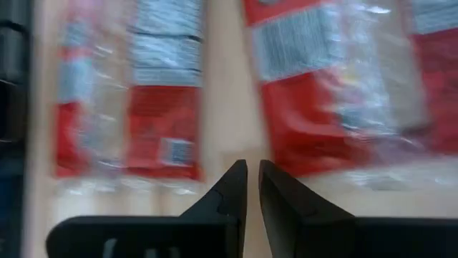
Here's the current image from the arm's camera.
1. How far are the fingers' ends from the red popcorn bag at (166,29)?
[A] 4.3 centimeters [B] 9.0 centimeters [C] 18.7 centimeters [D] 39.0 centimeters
B
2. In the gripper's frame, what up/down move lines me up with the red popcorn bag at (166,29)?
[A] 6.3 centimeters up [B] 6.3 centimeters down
A
